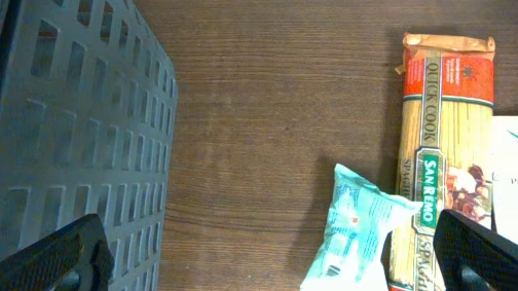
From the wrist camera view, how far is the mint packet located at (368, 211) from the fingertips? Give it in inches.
9.3 inches
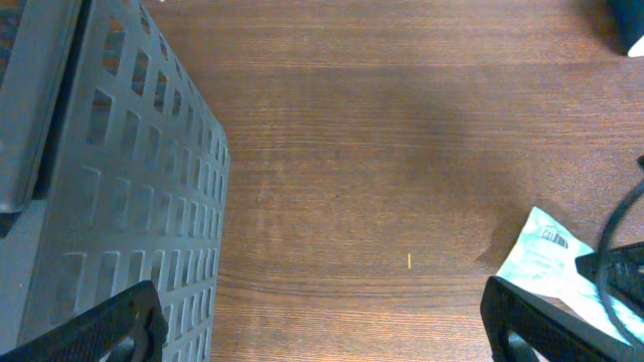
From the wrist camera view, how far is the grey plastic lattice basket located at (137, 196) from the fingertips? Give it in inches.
5.2 inches
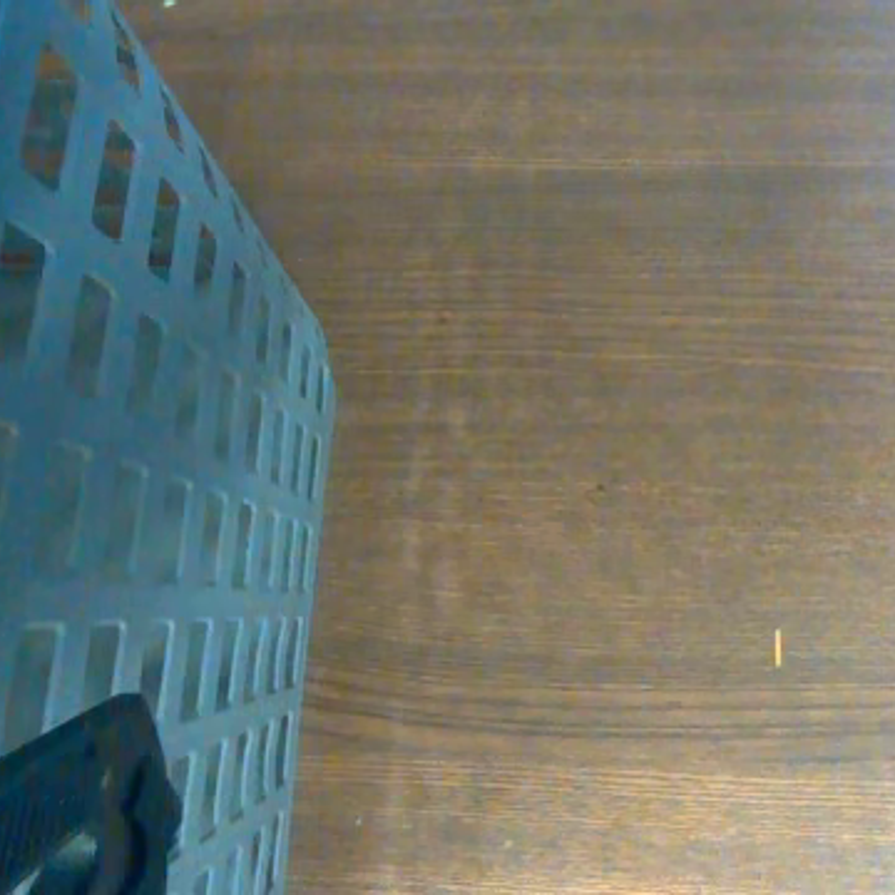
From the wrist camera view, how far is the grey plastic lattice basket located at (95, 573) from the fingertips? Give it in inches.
5.0 inches
